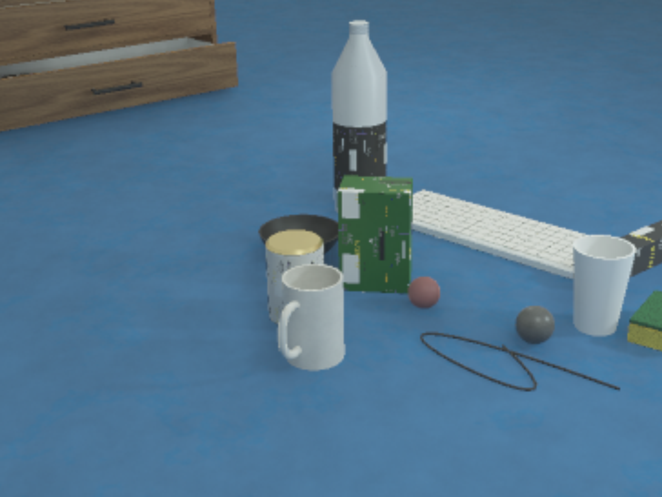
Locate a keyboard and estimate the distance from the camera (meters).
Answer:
[495, 232], 1.382 meters

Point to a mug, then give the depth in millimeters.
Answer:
[311,317], 1031 millimeters

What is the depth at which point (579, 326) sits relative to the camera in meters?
1.13

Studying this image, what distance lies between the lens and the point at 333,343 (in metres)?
1.05

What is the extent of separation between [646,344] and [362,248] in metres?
0.38

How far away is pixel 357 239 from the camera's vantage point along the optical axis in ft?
3.98

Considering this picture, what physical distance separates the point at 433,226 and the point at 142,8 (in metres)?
1.13

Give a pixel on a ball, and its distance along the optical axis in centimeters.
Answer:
(535, 324), 108.0 centimeters

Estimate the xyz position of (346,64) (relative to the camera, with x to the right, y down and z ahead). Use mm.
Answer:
(24, -288, 1406)

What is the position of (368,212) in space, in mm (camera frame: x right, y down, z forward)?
(49, -48, 1194)

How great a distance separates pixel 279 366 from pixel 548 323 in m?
0.33

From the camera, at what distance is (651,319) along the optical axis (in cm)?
109.1

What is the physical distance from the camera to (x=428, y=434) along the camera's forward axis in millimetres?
942

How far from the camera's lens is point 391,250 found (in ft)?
3.98

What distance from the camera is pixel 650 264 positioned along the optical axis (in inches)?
50.75

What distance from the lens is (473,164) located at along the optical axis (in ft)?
5.65

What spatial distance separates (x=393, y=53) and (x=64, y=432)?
75.65 inches
